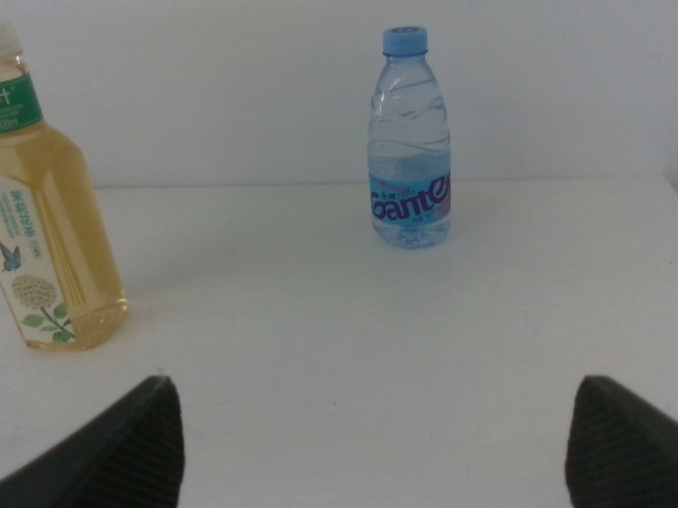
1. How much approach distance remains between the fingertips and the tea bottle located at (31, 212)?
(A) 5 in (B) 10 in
B
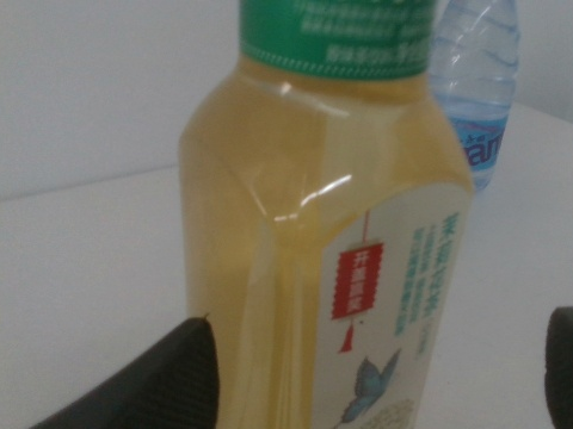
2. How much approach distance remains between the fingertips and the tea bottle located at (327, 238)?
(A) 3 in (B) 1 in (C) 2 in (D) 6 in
A
